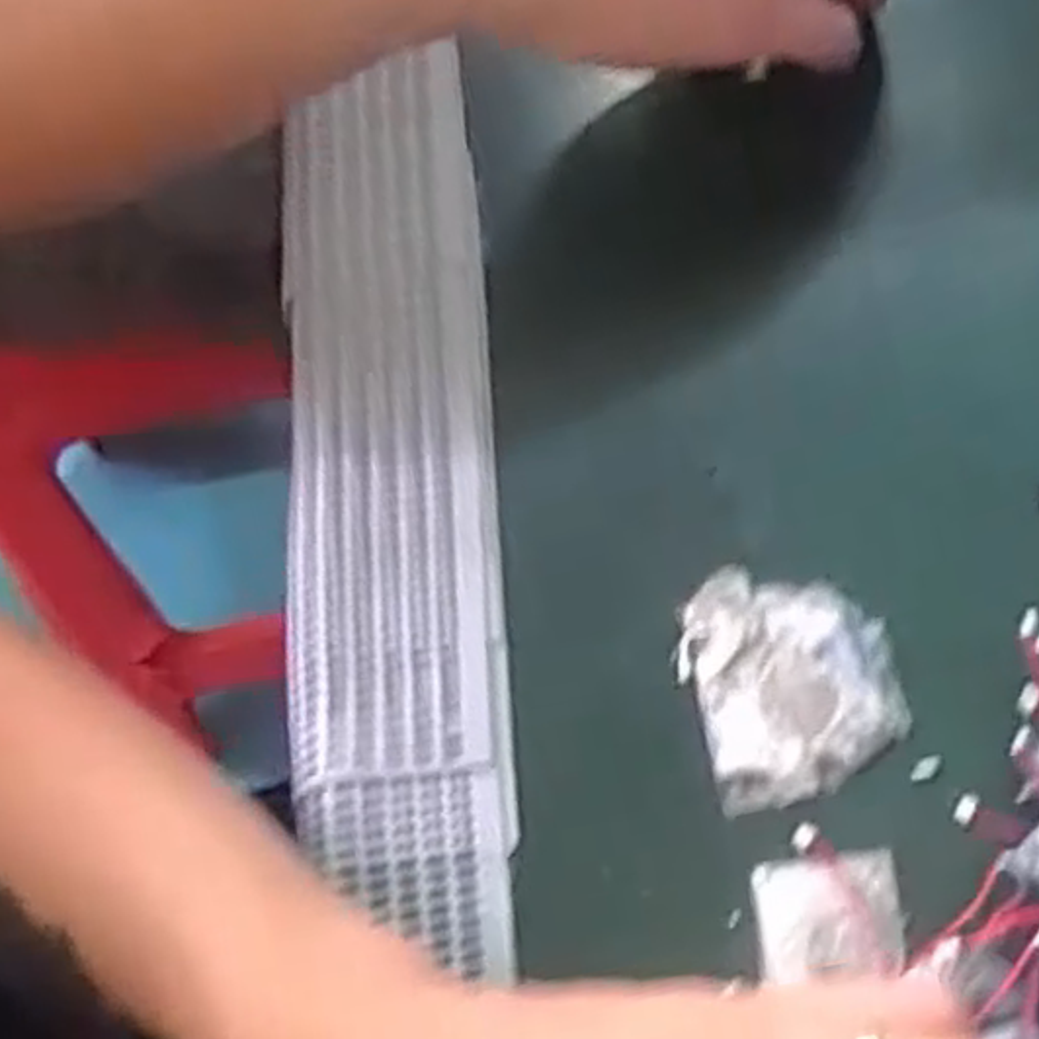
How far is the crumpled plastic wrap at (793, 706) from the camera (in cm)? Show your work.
Opposite edges: (728, 568), (810, 803)
Actual size ≈ 6.8 cm
Apparent size = √((810 − 728)² + (803 − 568)²) = 249 px
Focal length ≈ 1380 px
Depth = focal length × actual size / apparent size = 1380 × 6.8 / 249 = 37.7 cm
